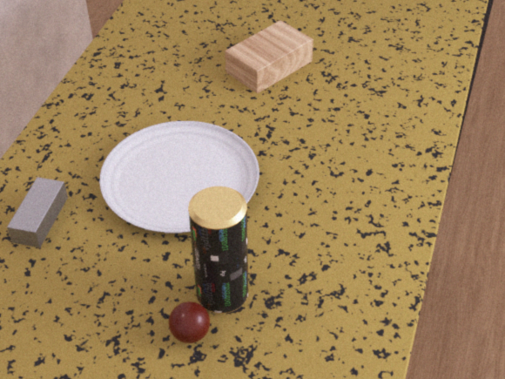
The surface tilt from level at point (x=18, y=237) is 90 degrees.
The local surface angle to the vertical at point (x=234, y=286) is 0 degrees.
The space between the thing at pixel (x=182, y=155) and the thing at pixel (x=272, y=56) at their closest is 0.093 meters.
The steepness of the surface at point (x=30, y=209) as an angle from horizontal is 0 degrees.
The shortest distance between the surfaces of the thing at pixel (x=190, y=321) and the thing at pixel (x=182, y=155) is 0.101 meters.
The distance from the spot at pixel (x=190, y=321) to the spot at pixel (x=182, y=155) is 0.267 meters.
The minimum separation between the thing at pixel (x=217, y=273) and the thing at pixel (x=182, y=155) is 0.053 meters.
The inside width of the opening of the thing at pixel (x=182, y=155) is 0.179 meters.
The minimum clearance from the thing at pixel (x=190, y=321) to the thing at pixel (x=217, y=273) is 0.011 meters.
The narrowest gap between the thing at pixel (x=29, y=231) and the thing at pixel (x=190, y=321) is 0.182 meters.
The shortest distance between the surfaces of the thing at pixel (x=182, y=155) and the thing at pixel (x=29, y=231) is 0.039 meters.
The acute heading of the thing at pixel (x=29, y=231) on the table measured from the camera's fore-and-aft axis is 14 degrees.
